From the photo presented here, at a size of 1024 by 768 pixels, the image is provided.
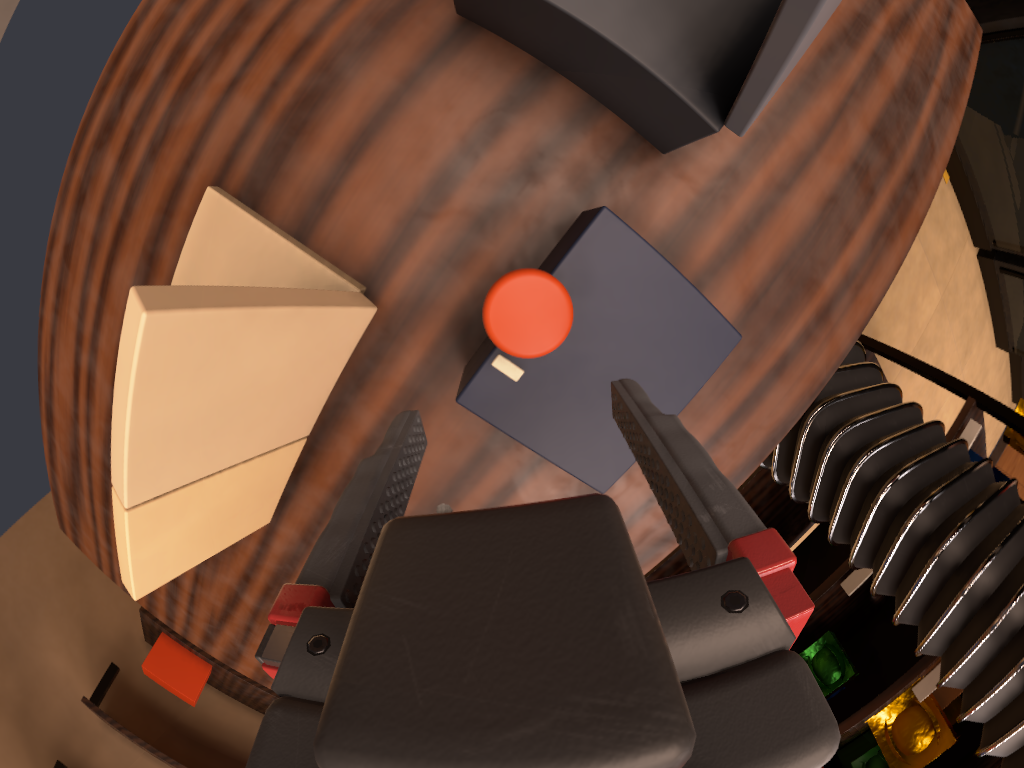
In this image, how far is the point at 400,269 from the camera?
0.26 meters

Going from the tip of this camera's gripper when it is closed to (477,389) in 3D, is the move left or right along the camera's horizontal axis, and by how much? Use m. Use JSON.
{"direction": "left", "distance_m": 0.022}

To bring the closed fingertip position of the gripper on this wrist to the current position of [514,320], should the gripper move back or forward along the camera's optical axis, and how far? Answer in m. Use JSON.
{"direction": "forward", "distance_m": 0.019}

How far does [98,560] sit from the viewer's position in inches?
16.08

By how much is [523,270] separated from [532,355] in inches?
1.63

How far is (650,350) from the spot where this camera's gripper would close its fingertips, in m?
0.10

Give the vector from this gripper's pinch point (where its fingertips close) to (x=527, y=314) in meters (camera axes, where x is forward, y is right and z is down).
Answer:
(0.018, 0.005, -0.045)

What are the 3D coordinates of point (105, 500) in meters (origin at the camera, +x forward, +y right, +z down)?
(0.348, -0.591, 0.169)

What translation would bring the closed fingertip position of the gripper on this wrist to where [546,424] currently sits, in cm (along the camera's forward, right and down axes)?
(7.1, 1.9, 1.2)

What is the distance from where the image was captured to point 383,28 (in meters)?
0.19

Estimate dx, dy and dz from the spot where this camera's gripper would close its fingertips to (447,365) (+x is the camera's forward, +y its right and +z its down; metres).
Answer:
(0.119, -0.049, -0.026)

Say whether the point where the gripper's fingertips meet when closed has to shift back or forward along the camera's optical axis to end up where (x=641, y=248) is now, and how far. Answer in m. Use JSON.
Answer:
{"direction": "forward", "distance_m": 0.034}

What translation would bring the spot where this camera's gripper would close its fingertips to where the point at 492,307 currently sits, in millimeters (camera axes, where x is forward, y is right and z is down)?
(17, -11, -48)

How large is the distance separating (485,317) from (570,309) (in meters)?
0.04

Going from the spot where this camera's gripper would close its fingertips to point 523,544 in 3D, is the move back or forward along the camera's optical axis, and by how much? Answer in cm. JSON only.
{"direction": "back", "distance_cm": 12.6}

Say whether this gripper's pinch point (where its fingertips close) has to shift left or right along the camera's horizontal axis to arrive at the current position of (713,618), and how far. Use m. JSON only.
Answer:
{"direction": "right", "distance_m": 0.028}

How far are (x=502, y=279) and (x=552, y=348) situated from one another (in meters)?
0.04

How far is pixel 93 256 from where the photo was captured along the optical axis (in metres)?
0.23

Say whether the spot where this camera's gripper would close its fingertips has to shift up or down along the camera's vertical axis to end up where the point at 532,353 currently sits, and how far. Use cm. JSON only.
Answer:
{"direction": "up", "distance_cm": 2.7}

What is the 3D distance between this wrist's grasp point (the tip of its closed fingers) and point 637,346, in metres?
0.10
